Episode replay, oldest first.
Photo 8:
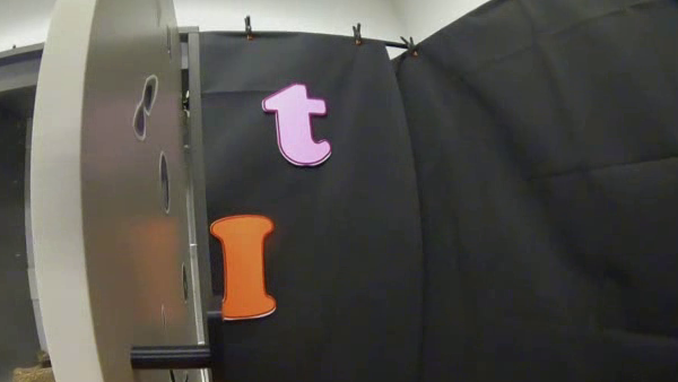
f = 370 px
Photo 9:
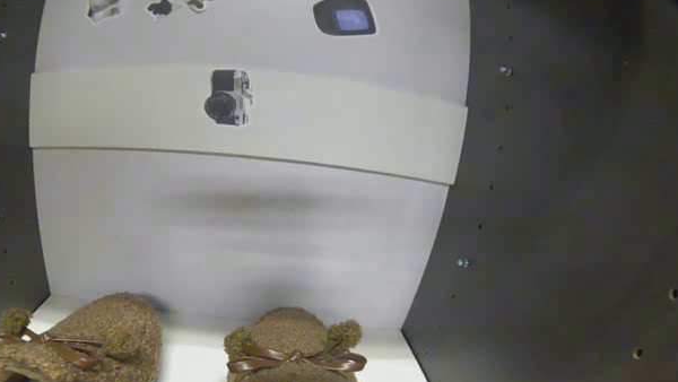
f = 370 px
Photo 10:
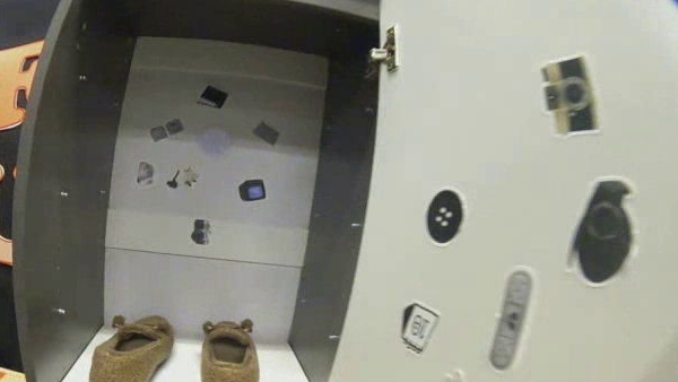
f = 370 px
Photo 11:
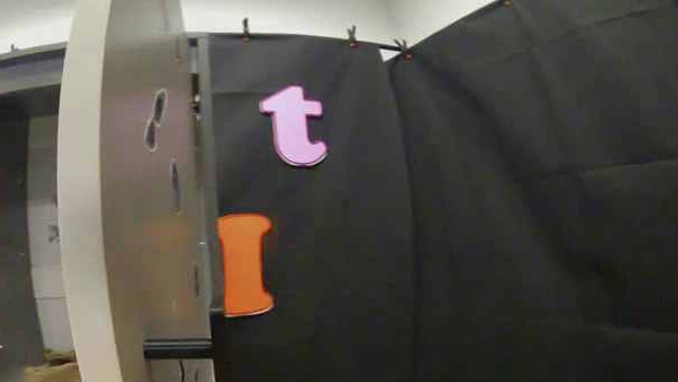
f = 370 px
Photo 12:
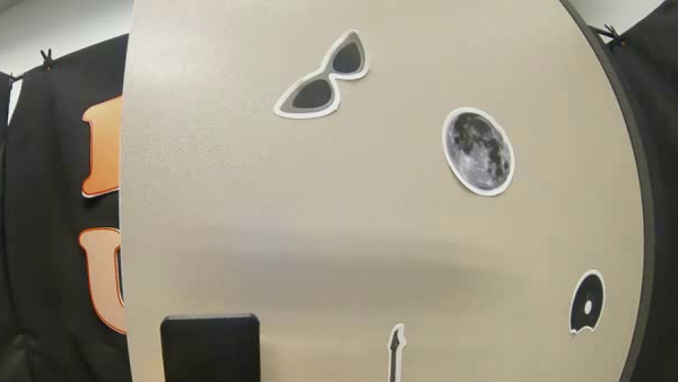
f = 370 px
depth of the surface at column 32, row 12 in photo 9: 17 centimetres
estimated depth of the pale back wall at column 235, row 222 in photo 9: 25 centimetres
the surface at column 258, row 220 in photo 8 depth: 66 centimetres
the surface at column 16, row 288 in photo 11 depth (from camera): 43 centimetres
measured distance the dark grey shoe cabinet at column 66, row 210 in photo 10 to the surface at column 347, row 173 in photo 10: 35 centimetres
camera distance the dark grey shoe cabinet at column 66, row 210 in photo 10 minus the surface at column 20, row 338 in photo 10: 11 centimetres
